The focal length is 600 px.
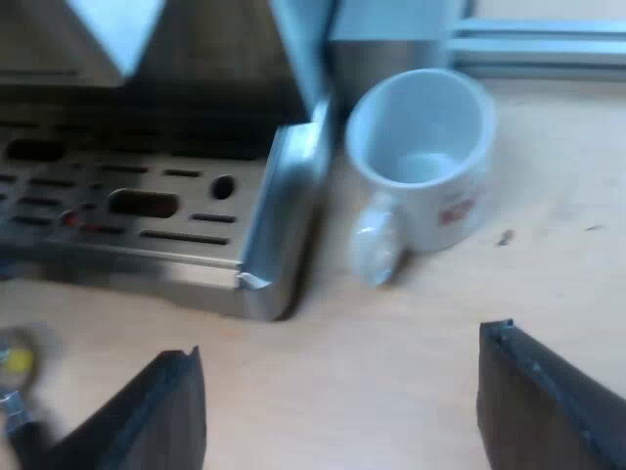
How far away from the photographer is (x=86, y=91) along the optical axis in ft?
1.48

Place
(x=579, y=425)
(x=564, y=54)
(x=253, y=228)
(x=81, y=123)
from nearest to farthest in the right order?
(x=579, y=425)
(x=253, y=228)
(x=564, y=54)
(x=81, y=123)

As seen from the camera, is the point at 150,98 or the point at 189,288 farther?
the point at 150,98

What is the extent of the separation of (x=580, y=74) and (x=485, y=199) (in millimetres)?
132

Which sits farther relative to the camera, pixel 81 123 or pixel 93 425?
pixel 81 123

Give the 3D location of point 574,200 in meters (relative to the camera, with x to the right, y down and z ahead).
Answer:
(0.173, -0.031, 0.411)

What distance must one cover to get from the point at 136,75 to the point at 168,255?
0.424 feet

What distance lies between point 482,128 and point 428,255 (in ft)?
0.35

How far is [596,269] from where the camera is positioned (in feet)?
1.27

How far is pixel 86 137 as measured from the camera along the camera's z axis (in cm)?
45.8

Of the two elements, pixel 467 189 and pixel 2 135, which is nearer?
pixel 467 189

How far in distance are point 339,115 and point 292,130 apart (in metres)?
0.06

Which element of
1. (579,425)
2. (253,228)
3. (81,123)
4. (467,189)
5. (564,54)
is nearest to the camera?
(579,425)

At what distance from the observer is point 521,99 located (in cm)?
45.3

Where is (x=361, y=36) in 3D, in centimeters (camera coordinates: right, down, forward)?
(2.7, -14.1, 40.5)

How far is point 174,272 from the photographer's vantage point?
0.39 m

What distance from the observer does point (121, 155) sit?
0.44 meters

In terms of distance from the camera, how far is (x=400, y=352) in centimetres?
39.4

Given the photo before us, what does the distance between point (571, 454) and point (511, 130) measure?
396 mm

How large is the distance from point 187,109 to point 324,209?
0.408 ft

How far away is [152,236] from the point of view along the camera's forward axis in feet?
1.34

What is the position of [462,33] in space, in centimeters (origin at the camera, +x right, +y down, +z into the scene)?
(10.7, -16.1, 45.8)

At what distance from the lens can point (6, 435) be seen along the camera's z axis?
0.41 m
